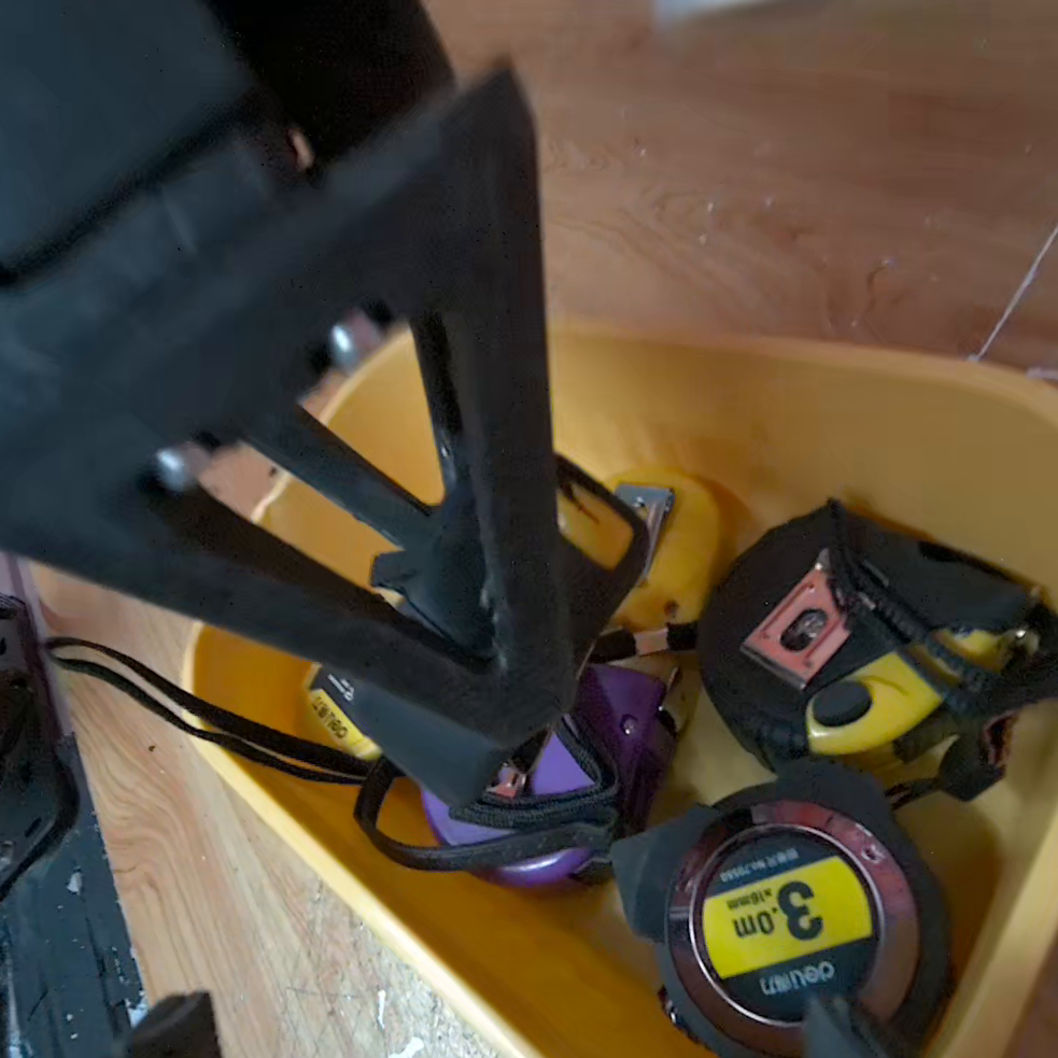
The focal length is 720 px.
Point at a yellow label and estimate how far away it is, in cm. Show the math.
Position in the image: (805, 911)
Edges: (705, 944), (864, 891)
Span in the image = √((864 − 705)² + (944 − 891)²) = 168 px
Real span ≈ 3.4 cm
Distance = focal length × real span ÷ span in the image = 720 × 3.4 ÷ 168 = 14.6 cm
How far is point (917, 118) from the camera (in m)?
0.279
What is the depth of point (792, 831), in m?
0.153
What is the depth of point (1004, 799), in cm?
17.3
